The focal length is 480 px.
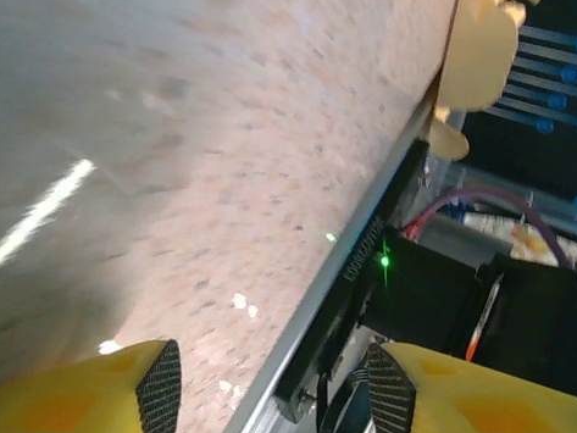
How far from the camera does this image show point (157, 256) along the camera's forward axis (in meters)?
0.096

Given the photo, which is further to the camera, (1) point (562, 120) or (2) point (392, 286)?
(1) point (562, 120)

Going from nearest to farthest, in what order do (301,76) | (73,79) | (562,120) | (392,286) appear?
(73,79) → (301,76) → (392,286) → (562,120)

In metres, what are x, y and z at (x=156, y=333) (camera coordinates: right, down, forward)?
(-0.030, 0.027, 0.109)

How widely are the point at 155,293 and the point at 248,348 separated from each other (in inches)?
3.22

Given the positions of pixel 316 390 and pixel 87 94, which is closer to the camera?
pixel 87 94

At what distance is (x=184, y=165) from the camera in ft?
0.299

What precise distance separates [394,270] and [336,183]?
11.2cm

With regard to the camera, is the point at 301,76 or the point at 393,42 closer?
the point at 301,76

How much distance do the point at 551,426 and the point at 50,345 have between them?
7.5cm

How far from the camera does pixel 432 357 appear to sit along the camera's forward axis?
0.083 meters

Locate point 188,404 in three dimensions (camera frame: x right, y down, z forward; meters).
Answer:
(-0.031, 0.057, 0.146)

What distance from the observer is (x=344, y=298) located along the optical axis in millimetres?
271

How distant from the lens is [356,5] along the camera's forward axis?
13.6cm

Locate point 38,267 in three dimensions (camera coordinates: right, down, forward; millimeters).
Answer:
(-37, 8, 68)

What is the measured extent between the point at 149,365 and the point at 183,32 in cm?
5.4

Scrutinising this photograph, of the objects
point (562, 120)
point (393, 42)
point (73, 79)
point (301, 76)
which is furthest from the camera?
point (562, 120)

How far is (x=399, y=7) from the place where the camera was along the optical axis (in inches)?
6.82

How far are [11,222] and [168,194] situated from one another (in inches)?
1.30

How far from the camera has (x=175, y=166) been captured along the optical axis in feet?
0.292

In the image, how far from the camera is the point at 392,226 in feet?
0.991

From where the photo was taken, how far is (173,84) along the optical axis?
0.258ft

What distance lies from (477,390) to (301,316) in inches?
6.52
